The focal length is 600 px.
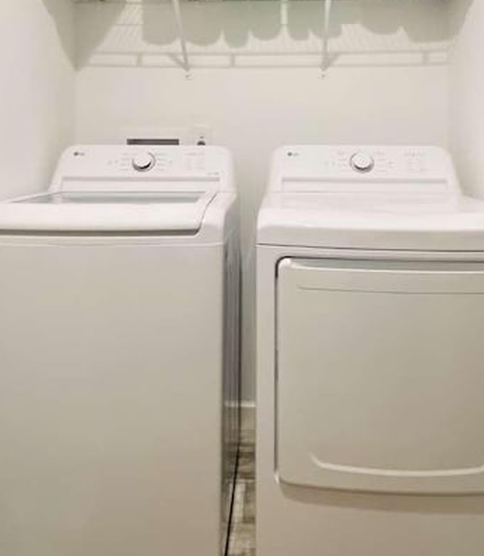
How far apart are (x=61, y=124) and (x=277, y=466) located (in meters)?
1.46

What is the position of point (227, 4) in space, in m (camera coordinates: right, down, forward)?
(-0.05, -1.04, 2.23)

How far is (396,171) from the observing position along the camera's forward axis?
6.55ft

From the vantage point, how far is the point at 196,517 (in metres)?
1.48

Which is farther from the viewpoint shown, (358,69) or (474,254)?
(358,69)

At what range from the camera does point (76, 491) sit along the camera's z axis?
1484mm

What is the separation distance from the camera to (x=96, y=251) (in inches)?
56.0

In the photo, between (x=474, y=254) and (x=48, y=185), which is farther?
(x=48, y=185)

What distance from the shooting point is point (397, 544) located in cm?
143

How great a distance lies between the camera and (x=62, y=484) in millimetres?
1485

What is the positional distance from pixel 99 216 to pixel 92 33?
1.21 meters

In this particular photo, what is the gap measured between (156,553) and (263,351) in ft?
1.82

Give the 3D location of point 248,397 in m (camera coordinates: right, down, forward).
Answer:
(0.03, 0.47, 2.38)

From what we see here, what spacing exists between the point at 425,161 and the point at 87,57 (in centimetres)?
134

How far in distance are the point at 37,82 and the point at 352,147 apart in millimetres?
1073

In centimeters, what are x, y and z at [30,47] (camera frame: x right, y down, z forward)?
(-67, -73, 190)

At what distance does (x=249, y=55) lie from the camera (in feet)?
7.39

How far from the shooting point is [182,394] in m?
1.45

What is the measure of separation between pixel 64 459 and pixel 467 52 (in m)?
1.77

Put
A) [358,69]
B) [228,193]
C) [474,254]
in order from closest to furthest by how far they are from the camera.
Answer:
1. [474,254]
2. [228,193]
3. [358,69]

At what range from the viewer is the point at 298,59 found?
224cm

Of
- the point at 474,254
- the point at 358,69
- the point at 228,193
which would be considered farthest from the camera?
the point at 358,69

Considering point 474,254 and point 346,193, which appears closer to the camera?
point 474,254
